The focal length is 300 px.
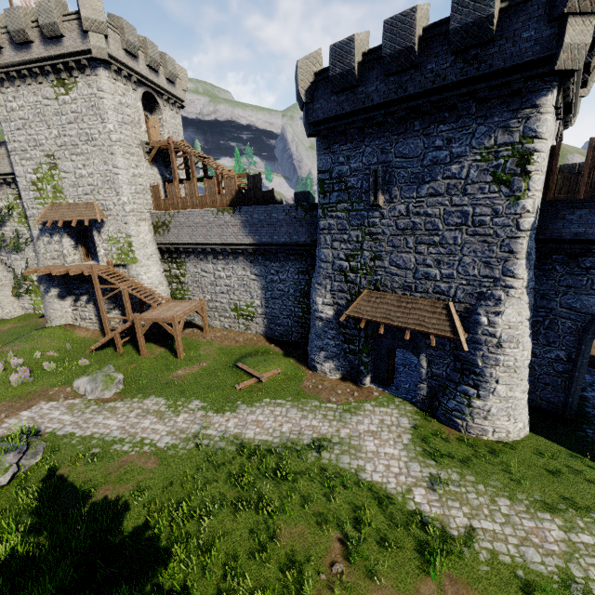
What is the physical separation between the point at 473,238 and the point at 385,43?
27.9ft

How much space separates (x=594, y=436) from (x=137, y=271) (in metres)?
29.6

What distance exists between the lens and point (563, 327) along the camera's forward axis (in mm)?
13617

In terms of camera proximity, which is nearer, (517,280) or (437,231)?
(517,280)

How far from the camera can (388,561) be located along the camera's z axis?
8797 mm

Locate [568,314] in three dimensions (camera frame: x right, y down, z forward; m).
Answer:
(12.21, 0.77, 13.40)

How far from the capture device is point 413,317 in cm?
1411

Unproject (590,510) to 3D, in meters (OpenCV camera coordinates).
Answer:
(9.81, 7.14, 9.95)

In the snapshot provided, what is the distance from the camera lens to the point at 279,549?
9211mm

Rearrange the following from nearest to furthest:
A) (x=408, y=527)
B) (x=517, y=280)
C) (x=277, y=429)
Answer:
(x=408, y=527) → (x=517, y=280) → (x=277, y=429)

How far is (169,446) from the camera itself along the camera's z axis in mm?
13547

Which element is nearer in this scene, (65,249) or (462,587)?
(462,587)

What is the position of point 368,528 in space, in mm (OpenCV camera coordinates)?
(2320, 7535, 9703)

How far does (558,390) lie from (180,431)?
722 inches

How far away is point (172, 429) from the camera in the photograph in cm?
1460

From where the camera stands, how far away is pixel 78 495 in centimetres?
1119

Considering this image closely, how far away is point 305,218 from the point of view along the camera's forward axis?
1930 cm

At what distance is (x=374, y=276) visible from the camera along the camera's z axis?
51.2ft

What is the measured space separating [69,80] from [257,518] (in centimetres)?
2922

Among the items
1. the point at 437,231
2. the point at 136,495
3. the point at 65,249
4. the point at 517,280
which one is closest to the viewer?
the point at 136,495

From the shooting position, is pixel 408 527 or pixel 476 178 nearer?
pixel 408 527

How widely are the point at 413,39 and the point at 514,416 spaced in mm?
15727

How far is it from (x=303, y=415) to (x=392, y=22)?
17.3 metres
